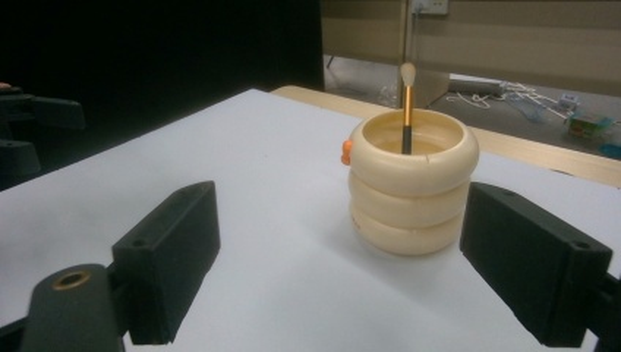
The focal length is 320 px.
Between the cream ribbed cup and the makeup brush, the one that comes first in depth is the cream ribbed cup.
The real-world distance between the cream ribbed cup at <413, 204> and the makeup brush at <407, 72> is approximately 12 cm.
